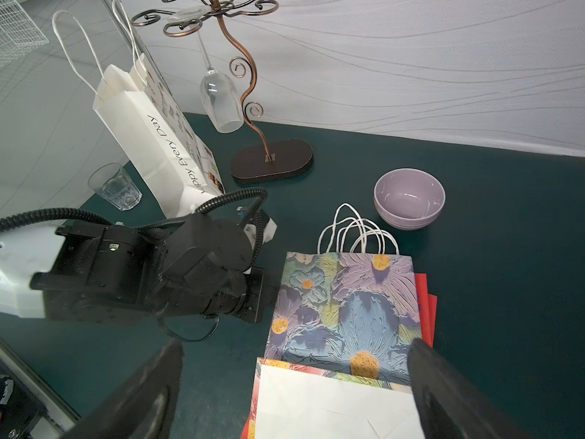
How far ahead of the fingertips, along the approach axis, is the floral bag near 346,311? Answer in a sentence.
The forward distance from the fingertips along the approach axis to the floral bag near 346,311 is 20 cm.

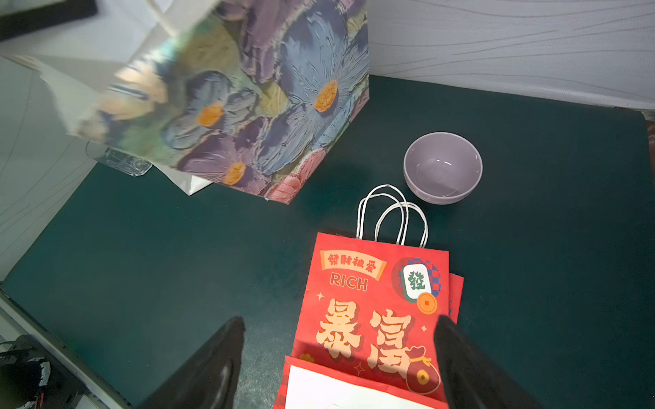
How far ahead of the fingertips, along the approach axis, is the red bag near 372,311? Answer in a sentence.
The forward distance from the fingertips along the approach axis to the red bag near 372,311 is 18 cm.

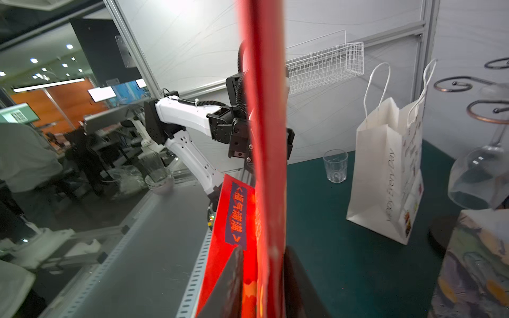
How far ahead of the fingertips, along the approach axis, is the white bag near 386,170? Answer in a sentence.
The forward distance from the fingertips along the approach axis to the white bag near 386,170 is 28 cm.

